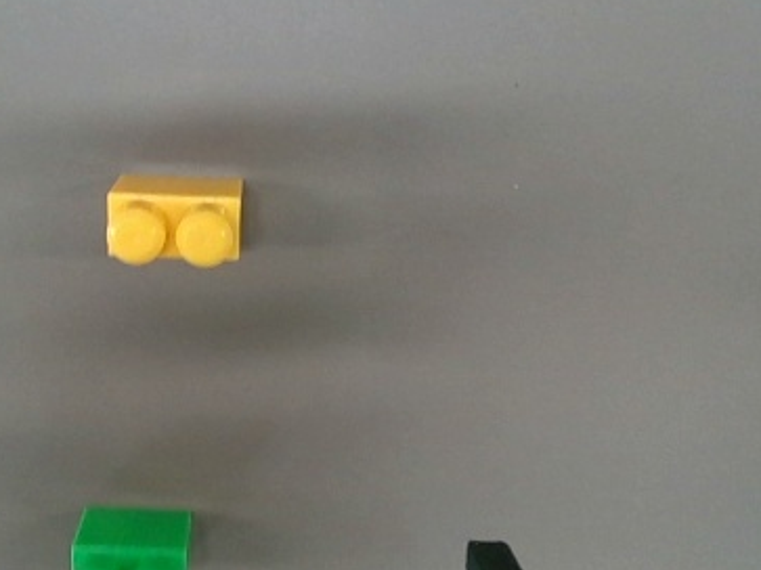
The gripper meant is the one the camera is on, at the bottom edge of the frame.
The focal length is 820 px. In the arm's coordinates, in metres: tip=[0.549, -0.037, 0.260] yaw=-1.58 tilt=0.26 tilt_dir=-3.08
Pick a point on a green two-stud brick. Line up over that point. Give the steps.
Green two-stud brick: pixel (133, 552)
Spot straight below the gripper: (249, 196)
Gap right in the image ≈ -0.069 m
Gap up in the image ≈ -0.191 m
Image right, in the arm's axes = (cos(yaw), sin(yaw)) = (cos(-1.58), sin(-1.58)) = (-0.009, -1.000)
Image up, in the arm's axes = (-sin(yaw), cos(yaw)) = (1.000, -0.009)
Move = gap right × image right + gap up × image up = -0.069 × (-0.009, -1.000) + (-0.191) × (1.000, -0.009) = (-0.190, 0.071) m
Goal = tip + move = (0.549, -0.037) + (-0.190, 0.071) = (0.359, 0.034) m
Distance to move = √((-0.190)² + 0.071²) = 0.203 m
Lined up already (within 0.02 m)? 0.203 ≥ 0.02, so no
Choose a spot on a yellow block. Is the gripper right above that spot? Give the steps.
Yellow block: pixel (160, 216)
Spot straight below the gripper: (249, 196)
Gap right in the image ≈ -0.041 m
Gap up in the image ≈ 0.004 m
Image right, in the arm's axes = (cos(yaw), sin(yaw)) = (cos(-1.58), sin(-1.58)) = (-0.009, -1.000)
Image up, in the arm's axes = (-sin(yaw), cos(yaw)) = (1.000, -0.009)
Move = gap right × image right + gap up × image up = -0.041 × (-0.009, -1.000) + 0.004 × (1.000, -0.009) = (0.004, 0.041) m
Goal = tip + move = (0.549, -0.037) + (0.004, 0.041) = (0.553, 0.004) m
Distance to move = √(0.004² + 0.041²) = 0.041 m
Lined up (within 0.02 m)? 0.041 ≥ 0.02, so no
